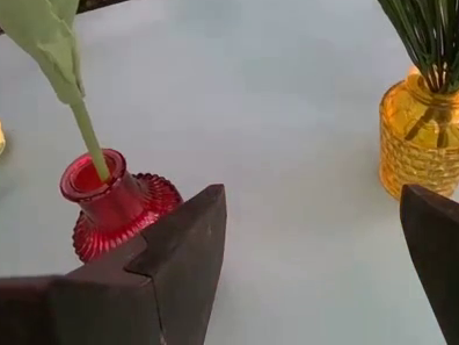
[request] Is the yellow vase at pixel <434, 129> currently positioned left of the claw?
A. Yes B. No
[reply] B
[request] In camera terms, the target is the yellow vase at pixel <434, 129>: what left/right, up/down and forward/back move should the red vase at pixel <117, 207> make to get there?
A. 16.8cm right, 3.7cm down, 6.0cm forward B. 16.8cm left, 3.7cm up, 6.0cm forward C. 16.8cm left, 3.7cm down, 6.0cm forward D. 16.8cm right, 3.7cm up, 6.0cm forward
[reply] D
